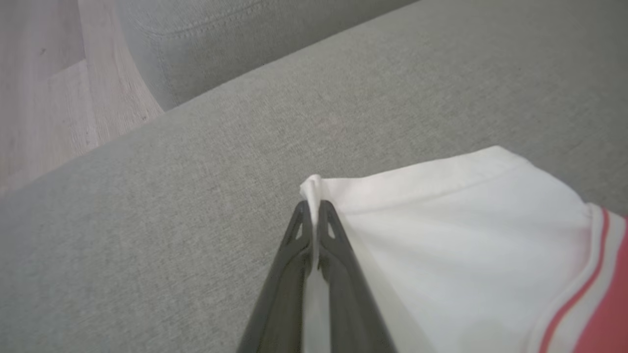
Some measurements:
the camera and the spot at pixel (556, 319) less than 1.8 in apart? No
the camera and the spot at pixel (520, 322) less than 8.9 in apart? Yes
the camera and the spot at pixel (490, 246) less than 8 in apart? Yes
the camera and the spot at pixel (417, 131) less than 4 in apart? No
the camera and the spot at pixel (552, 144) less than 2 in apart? No
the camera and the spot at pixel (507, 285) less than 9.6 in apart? Yes
